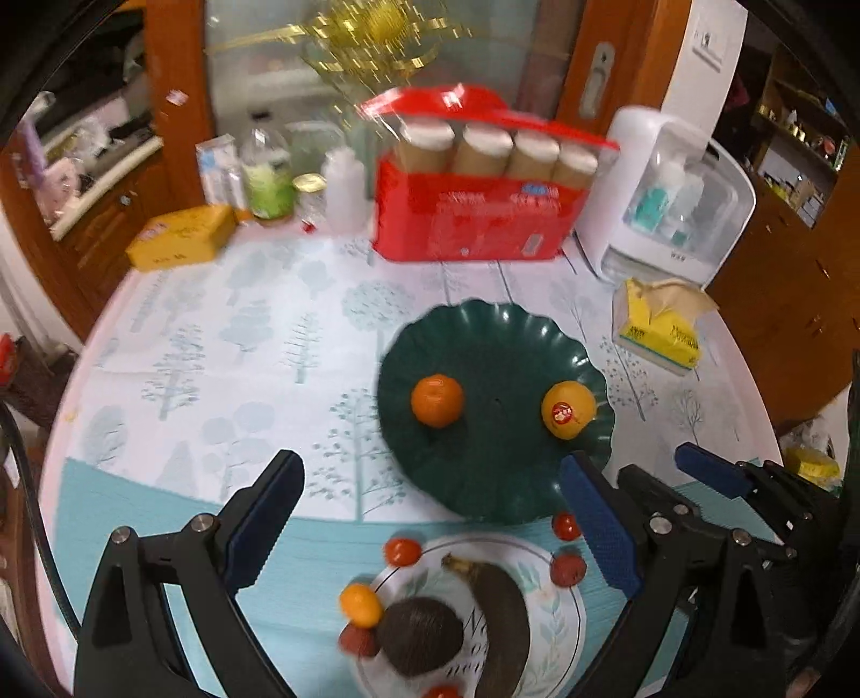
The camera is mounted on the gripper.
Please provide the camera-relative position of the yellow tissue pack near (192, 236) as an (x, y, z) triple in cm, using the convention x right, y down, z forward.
-35.0, -18.9, 37.2
